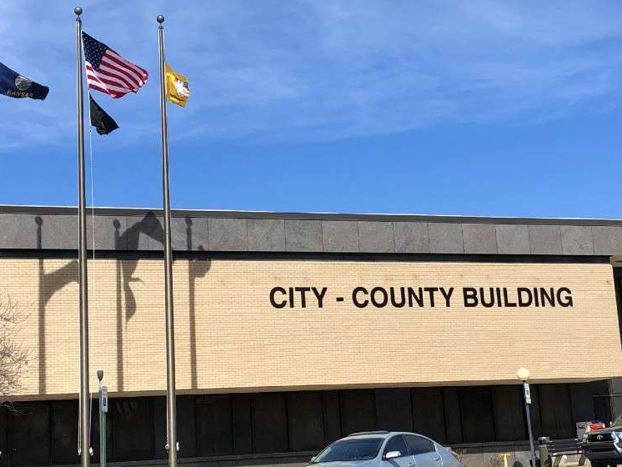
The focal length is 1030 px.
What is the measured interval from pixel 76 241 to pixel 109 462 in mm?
7133

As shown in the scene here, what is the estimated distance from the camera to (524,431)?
37.8 m

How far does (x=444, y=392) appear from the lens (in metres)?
37.3

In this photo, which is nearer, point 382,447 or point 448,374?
point 382,447

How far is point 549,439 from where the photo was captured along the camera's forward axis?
38.0m

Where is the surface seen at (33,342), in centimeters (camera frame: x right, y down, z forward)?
(-830, 326, 3076)

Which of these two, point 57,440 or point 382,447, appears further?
point 57,440

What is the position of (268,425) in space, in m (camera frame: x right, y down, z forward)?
(-1.46, 6.54, 34.98)

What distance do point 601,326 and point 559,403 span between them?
3.68 meters

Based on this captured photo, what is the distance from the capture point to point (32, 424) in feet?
107

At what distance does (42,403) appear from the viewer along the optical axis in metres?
32.8

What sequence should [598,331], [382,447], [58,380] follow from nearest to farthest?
[382,447], [58,380], [598,331]

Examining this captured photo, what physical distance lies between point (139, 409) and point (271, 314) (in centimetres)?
536

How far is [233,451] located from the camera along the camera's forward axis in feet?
113

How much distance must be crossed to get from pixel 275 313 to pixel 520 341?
8921 mm

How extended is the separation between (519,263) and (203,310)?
11.8m

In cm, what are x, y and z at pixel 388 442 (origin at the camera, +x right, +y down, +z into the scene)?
(151, 408, 2007)

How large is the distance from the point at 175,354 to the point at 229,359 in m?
1.78

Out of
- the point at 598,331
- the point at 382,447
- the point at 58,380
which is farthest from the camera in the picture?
the point at 598,331

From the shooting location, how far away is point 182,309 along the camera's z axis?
106ft

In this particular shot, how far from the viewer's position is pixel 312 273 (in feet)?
112

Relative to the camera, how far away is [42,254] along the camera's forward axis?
104 ft

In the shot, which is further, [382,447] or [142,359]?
[142,359]
